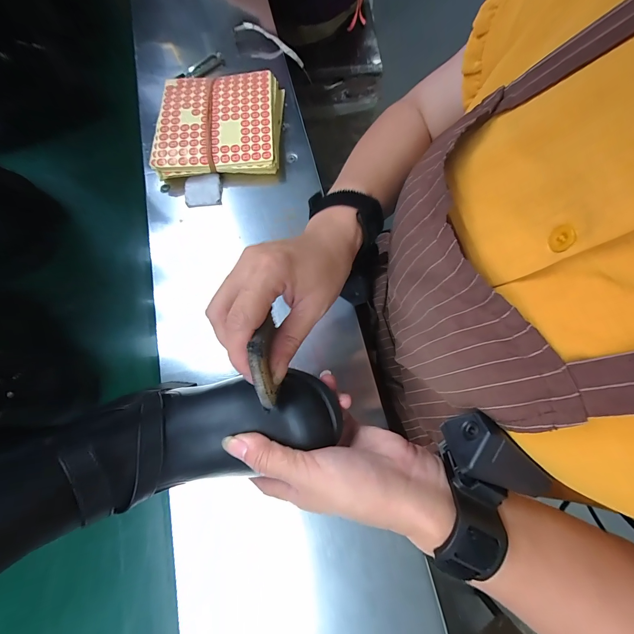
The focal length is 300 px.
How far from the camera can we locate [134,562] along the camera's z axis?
0.318 metres

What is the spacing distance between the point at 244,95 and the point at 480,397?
0.489 meters

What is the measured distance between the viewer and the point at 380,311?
1.254ft

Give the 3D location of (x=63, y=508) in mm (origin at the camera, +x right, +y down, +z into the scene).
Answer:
(-140, 105, 164)

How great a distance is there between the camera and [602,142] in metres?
0.140

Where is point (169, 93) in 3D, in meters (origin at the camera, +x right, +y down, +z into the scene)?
(-0.214, -0.323, 0.431)

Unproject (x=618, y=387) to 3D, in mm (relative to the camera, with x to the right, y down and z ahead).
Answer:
(127, 30, 125)

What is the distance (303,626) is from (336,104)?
1.036m

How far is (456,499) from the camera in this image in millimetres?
180

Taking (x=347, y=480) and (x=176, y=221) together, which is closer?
(x=347, y=480)

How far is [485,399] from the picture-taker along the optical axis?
172mm

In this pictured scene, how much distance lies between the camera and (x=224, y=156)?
1.314 feet

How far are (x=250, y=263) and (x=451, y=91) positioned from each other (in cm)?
26.2

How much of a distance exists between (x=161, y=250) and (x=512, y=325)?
747 millimetres

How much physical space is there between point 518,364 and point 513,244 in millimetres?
68

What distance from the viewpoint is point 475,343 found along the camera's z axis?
0.176m

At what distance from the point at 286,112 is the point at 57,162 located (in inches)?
16.68

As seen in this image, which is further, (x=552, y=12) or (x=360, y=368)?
(x=360, y=368)

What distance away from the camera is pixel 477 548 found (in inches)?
6.61

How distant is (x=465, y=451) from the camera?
0.175 metres

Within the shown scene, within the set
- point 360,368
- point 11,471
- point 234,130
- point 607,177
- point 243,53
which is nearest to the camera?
point 607,177

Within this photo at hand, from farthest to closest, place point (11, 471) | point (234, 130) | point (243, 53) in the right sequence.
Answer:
1. point (243, 53)
2. point (234, 130)
3. point (11, 471)

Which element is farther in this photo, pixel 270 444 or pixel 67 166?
pixel 67 166
